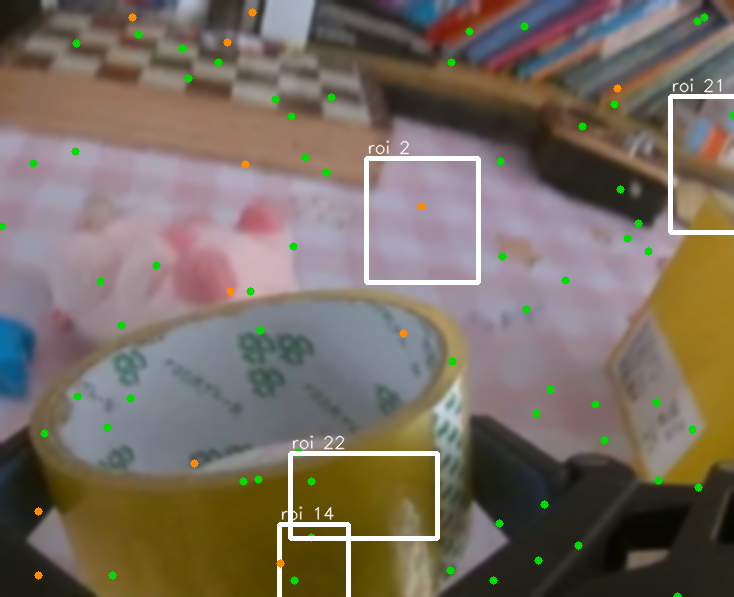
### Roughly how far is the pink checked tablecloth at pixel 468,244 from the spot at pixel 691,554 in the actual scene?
approx. 378 millimeters

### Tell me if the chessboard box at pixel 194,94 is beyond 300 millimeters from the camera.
yep

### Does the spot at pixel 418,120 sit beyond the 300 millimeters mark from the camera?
yep

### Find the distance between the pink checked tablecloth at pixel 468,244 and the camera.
approx. 442 millimeters

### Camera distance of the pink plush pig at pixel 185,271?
approx. 222 millimeters

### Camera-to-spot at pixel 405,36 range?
approx. 590 millimeters

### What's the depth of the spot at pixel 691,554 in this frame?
approx. 71 millimeters

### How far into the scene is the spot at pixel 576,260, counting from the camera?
approx. 471 millimeters

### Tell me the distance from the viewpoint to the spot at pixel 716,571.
approx. 66 millimeters

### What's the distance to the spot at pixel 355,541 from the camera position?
approx. 95 millimeters

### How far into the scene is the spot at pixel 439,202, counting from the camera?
approx. 476 millimeters

